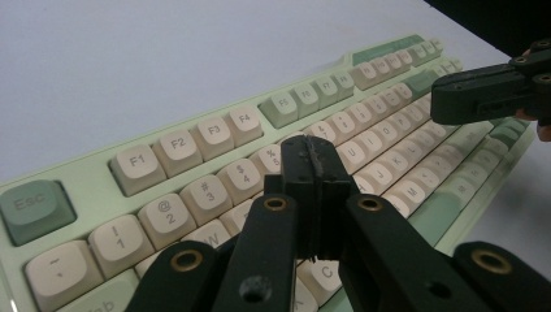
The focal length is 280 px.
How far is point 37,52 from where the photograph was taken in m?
0.19

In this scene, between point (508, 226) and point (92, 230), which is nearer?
point (92, 230)

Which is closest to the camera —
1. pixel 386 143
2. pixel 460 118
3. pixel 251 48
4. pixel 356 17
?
pixel 460 118

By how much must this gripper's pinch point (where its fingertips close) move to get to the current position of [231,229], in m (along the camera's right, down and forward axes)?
(-0.028, 0.029, 0.008)

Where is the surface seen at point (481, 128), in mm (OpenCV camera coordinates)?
(163, -22, 221)

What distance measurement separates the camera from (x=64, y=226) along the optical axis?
10.6 cm

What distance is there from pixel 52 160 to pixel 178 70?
105 mm

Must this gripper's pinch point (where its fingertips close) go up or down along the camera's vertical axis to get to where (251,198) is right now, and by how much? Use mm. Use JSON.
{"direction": "down", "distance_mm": 18}

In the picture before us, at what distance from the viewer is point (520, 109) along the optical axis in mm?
150

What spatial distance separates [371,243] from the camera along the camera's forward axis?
5.9cm

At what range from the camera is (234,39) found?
0.26m

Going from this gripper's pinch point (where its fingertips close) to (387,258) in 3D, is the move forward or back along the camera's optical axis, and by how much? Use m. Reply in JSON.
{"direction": "back", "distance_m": 0.057}

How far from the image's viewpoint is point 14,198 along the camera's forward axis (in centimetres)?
9.8

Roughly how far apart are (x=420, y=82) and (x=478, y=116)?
0.277 feet

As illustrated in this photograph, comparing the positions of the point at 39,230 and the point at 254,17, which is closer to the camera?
the point at 39,230

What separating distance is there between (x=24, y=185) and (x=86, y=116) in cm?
8.3

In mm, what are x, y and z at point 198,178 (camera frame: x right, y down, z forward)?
(-36, 10, 132)

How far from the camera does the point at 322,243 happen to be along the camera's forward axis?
80 millimetres

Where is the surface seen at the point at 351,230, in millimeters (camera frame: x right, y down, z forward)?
(18, 18, 68)

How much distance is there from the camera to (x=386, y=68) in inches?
8.74

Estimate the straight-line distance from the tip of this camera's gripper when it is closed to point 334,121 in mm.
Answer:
69

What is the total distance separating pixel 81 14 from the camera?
226 mm

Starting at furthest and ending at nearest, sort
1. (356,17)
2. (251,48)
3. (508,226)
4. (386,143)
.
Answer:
(356,17), (251,48), (508,226), (386,143)

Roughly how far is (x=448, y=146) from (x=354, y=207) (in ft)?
0.54

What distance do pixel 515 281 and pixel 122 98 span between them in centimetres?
20.8

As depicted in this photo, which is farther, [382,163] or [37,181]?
[382,163]

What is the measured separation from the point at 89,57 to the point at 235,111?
131 millimetres
